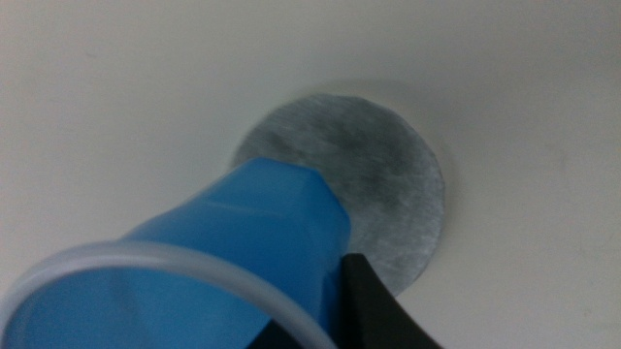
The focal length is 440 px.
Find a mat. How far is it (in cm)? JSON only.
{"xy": [378, 184], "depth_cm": 17.7}
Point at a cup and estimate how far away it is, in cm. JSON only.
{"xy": [243, 252], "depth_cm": 12.7}
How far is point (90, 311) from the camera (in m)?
0.14
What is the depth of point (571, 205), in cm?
17.0
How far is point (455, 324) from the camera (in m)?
0.18
